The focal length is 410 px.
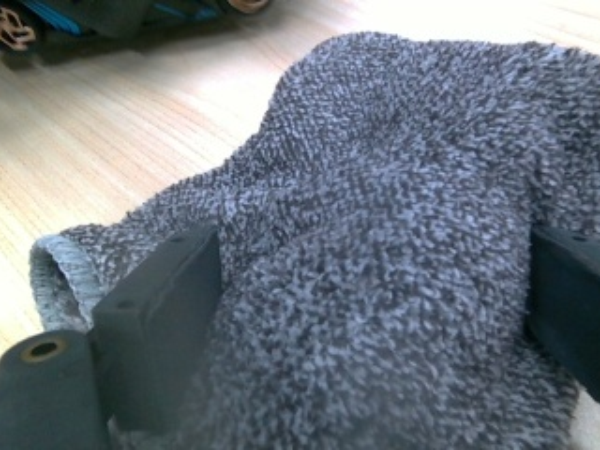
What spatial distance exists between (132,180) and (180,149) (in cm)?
1.9

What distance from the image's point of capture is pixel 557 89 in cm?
8.7

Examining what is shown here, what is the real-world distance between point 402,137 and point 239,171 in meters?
0.041

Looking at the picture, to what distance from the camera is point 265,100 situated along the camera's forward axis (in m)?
0.153

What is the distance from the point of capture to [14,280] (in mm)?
127

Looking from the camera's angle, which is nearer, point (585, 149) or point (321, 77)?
point (585, 149)

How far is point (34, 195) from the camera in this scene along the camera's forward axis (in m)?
0.143

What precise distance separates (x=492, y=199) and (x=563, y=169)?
0.019m

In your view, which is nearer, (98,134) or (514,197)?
(514,197)

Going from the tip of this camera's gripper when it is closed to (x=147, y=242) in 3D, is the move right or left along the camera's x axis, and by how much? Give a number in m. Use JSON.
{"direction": "left", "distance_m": 0.054}

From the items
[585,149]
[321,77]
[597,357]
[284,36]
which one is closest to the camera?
[597,357]

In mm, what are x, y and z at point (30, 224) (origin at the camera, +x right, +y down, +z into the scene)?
(-85, 0, 137)

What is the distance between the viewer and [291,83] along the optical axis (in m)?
0.109

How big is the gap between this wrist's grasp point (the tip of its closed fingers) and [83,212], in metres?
0.092

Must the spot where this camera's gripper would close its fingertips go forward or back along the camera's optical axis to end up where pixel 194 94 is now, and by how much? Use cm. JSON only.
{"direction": "forward", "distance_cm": 4.8}

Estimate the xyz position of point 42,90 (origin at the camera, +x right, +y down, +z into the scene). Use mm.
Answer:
(-104, -54, 173)

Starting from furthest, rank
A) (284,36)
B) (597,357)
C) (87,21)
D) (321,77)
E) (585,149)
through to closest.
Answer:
(284,36) → (87,21) → (321,77) → (585,149) → (597,357)

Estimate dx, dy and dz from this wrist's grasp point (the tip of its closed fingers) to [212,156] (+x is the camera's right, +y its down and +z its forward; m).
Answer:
(-0.048, -0.030, 0.030)

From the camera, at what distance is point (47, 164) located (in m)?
0.150

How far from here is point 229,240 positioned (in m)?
0.092

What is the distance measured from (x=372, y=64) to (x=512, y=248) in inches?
2.48

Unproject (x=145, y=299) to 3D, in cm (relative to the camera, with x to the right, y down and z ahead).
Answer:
(-2.3, 1.1, 6.3)

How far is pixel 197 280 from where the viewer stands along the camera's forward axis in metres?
0.078

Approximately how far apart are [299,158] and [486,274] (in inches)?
2.05

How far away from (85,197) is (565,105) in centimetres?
14.1

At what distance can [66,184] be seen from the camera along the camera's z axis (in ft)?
0.473

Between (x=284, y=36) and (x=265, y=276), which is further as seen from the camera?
(x=284, y=36)
